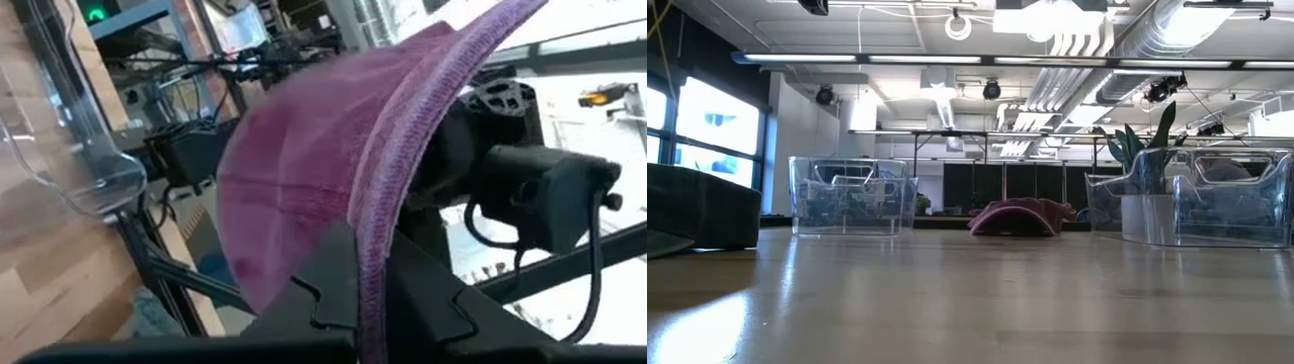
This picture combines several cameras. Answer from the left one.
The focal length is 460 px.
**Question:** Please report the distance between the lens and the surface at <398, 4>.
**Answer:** about 497.0 centimetres

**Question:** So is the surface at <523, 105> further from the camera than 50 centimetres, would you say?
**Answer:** no

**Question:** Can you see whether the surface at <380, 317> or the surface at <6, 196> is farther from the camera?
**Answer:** the surface at <6, 196>

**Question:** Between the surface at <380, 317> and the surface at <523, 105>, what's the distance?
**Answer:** about 30.9 centimetres

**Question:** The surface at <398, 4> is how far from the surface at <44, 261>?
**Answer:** about 502.0 centimetres

